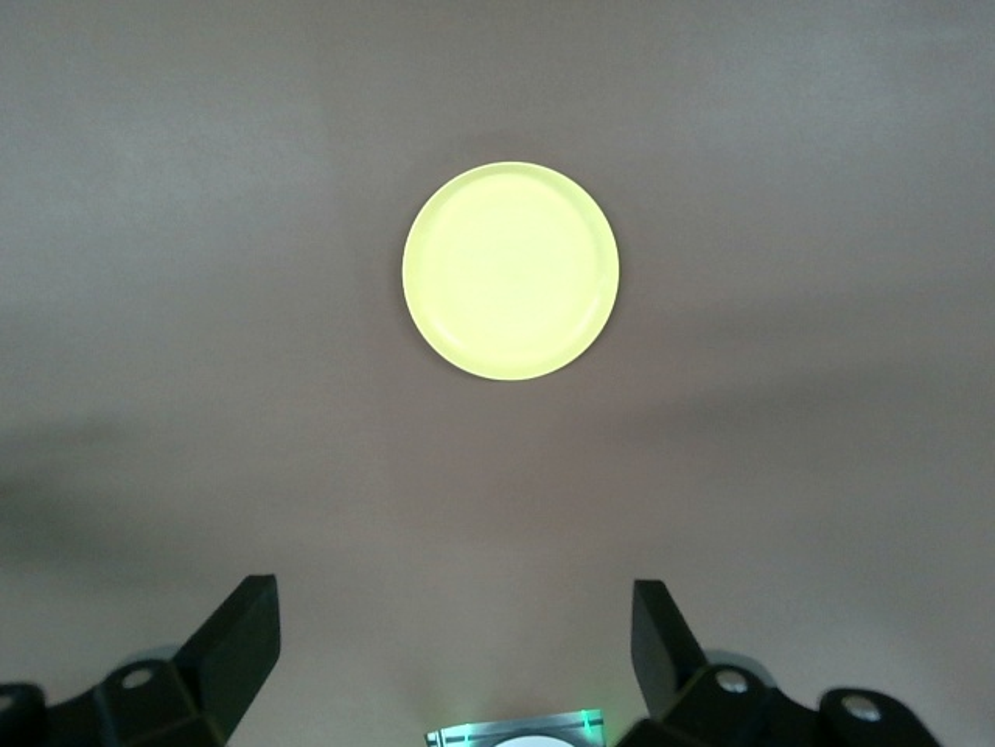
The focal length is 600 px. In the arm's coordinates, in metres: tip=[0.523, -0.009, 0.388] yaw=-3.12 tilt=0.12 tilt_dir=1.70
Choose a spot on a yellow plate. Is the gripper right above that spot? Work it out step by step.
Yellow plate: pixel (512, 271)
Spot straight below the gripper: (478, 343)
Gap right in the image ≈ 0.030 m
Gap up in the image ≈ 0.063 m
Image right, in the arm's axes = (cos(yaw), sin(yaw)) = (cos(-3.12), sin(-3.12)) = (-1.000, -0.022)
Image up, in the arm's axes = (-sin(yaw), cos(yaw)) = (0.022, -1.000)
Move = gap right * image right + gap up * image up = 0.030 * (-1.000, -0.022) + 0.063 * (0.022, -1.000) = (-0.029, -0.064) m
New position = tip + move = (0.523, -0.009) + (-0.029, -0.064) = (0.494, -0.073) m
Distance to move = sqrt((-0.029)^2 + (-0.064)^2) = 0.070 m
Lined up (within 0.02 m)? 0.070 >= 0.02, so no
